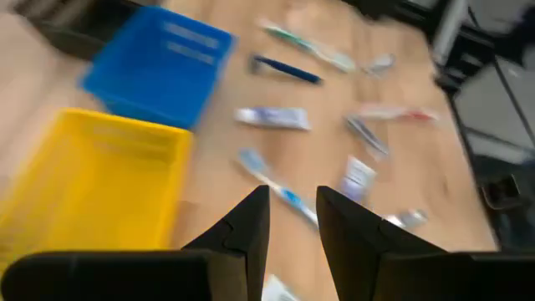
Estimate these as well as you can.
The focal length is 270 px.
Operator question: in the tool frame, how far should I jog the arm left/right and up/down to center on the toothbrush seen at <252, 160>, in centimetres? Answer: 3.1 cm to the left, 5.7 cm down
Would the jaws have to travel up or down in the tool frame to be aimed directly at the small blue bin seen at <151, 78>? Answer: up
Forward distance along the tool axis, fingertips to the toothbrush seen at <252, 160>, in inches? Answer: approx. 7.4 in
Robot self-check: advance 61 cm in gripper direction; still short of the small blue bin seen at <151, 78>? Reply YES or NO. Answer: NO
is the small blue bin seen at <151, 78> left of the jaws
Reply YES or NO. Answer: YES
